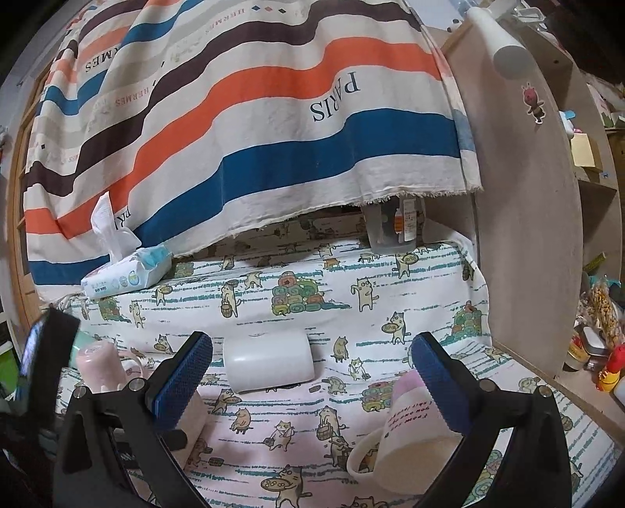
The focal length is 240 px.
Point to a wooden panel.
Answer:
(527, 235)

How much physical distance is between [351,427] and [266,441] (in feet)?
0.300

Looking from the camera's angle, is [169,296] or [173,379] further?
[169,296]

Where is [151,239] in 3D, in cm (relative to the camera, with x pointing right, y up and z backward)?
(-33.1, 4.9, -41.2)

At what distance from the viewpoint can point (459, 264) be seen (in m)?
0.338

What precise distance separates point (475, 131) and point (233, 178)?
1.204 feet

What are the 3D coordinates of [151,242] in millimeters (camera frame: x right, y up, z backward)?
(-332, 44, -416)

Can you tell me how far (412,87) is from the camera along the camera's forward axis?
0.821 ft

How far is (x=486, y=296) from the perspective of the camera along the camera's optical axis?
0.311 m

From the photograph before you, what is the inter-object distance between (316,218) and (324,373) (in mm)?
306

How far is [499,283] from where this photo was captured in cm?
28.4

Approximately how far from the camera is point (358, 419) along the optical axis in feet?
0.725

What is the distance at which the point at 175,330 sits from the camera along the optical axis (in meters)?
0.339

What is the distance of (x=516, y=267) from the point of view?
0.244 metres

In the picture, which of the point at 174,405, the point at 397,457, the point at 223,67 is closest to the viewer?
the point at 174,405

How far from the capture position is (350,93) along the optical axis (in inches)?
9.95

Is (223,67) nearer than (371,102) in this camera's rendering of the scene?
No

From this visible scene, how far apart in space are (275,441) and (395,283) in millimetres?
266
